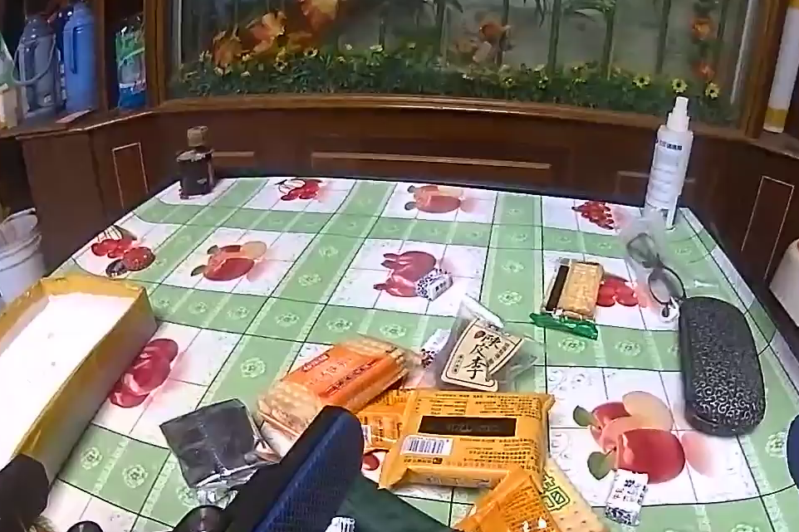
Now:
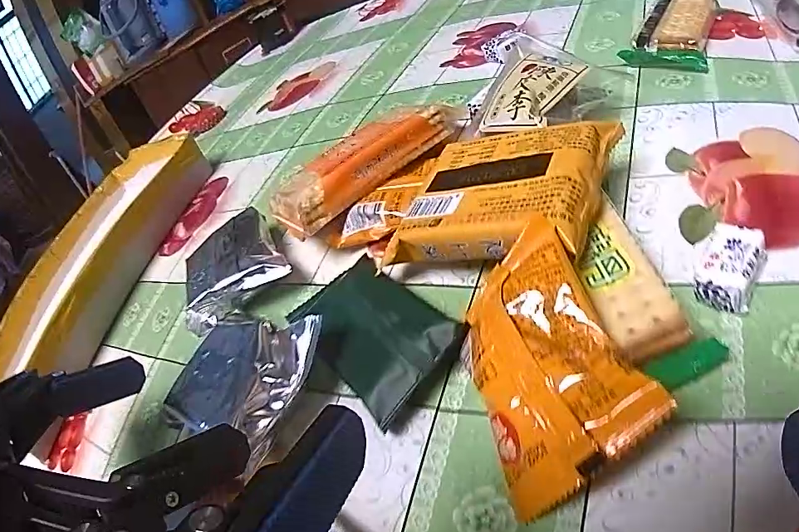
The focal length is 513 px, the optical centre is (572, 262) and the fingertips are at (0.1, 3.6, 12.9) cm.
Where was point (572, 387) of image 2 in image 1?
out of view
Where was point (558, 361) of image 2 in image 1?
out of view
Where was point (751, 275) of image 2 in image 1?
[641, 501]
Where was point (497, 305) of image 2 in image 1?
[498, 524]
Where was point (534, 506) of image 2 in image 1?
out of view
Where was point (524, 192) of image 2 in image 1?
[501, 447]
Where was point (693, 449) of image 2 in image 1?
out of view
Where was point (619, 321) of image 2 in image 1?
out of view
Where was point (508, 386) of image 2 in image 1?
out of view
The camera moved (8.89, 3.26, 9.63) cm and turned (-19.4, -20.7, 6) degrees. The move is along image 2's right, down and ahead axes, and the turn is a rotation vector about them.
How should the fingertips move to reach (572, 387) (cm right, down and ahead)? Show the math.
Same point in image 1: out of view, so can't triangulate
Depth ~ 14.2 cm
Right of the camera = (x - centre x) * depth / focal length = (572 - 572) * 14.2 / 513 = 0.0 cm
Down from the camera = (y - centre y) * depth / focal length = (387 - 262) * 14.2 / 513 = 3.5 cm
Offset = (right, down, depth) - fingertips = (0.0, 3.5, 14.2) - (0.1, 3.6, 12.9) = (-0.1, -0.1, 1.3) cm
Between the fingers? maybe
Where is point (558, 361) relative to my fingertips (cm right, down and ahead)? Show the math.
Same point in image 1: out of view, so can't triangulate
Depth ~ 14.8 cm
Right of the camera = (x - centre x) * depth / focal length = (558 - 572) * 14.8 / 513 = -0.4 cm
Down from the camera = (y - centre y) * depth / focal length = (361 - 262) * 14.8 / 513 = 2.9 cm
Offset = (right, down, depth) - fingertips = (-0.4, 2.9, 14.8) - (0.1, 3.6, 12.9) = (-0.5, -0.7, 1.9) cm
Between the fingers? no
